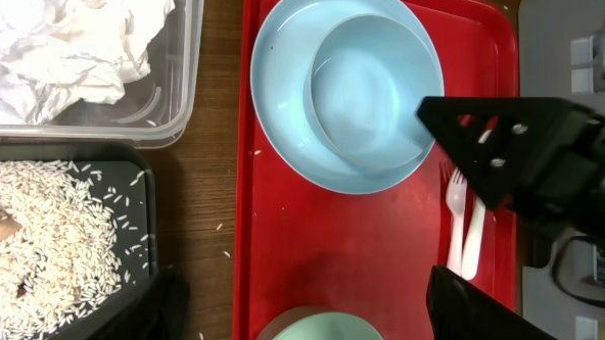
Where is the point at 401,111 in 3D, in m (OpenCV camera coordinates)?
(0.093, -0.055, 0.312)

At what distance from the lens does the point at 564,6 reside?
0.34 metres

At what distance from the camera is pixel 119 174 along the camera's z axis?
0.24m

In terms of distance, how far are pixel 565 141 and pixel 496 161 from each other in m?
0.03

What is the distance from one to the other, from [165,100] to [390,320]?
278 millimetres

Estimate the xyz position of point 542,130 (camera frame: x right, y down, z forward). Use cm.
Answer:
(12.0, -2.0, 16.2)

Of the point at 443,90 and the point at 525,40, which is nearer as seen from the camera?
the point at 443,90

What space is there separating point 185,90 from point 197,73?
0.062 feet

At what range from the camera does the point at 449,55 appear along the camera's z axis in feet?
1.11

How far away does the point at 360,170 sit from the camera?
0.965 feet

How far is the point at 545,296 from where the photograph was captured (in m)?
0.36

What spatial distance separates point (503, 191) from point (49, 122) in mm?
276

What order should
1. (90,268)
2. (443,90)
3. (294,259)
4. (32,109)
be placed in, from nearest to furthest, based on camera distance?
(32,109) < (90,268) < (294,259) < (443,90)

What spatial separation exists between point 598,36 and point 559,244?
0.695 ft

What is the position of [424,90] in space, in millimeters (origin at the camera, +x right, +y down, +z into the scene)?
(113, -74, 304)

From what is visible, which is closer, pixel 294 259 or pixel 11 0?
pixel 11 0

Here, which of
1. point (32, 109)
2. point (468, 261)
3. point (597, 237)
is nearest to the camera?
point (597, 237)

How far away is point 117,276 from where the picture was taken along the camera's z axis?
23.7cm

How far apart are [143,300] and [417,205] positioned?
291 mm

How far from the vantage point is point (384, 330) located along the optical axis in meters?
0.31

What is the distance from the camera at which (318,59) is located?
0.27 m

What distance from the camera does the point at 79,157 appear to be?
228 millimetres

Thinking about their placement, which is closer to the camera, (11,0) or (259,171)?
(11,0)
